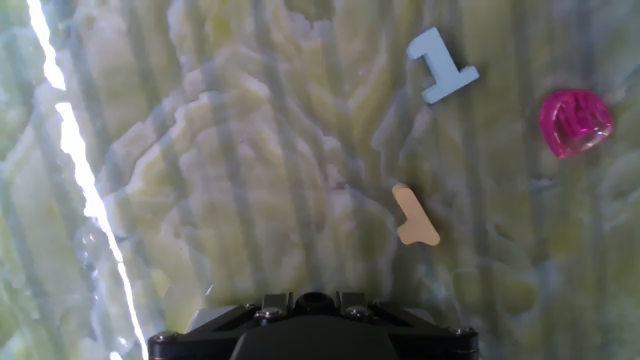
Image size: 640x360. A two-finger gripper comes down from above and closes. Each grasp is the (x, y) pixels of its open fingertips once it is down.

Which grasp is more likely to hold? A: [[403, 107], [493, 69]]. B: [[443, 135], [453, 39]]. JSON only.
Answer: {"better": "A", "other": "slips"}

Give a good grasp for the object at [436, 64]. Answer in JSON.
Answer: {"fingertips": [[434, 9], [435, 118]]}

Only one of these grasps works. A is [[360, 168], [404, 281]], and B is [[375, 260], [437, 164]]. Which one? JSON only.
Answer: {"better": "B", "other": "slips"}

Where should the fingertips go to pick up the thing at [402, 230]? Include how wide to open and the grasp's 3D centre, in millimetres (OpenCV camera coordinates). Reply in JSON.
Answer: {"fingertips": [[382, 216], [441, 206]], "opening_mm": 41, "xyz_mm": [61, 25, 311]}

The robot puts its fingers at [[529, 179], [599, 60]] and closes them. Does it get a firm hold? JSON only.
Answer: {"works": true}

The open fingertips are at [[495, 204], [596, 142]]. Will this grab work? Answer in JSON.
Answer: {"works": false, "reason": "finger_hits_object"}

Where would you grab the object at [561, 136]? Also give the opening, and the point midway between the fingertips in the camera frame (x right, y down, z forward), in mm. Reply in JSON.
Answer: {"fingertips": [[550, 170], [581, 73]], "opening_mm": 64, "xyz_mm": [158, -34, 296]}

